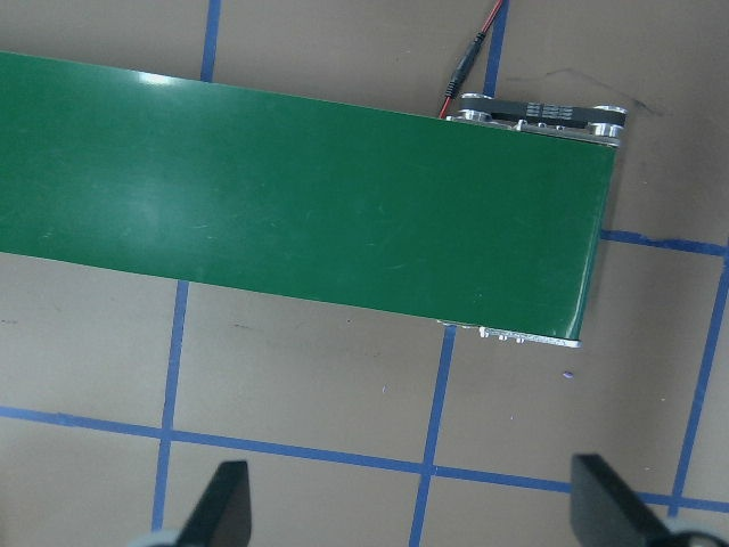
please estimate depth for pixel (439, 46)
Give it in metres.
0.449 m
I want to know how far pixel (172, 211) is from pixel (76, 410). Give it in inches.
9.0 in
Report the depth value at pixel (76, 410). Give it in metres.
0.486 m
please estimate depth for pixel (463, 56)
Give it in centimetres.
44.9 cm
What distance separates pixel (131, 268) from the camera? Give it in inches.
15.9 in
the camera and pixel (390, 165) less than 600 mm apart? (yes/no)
yes
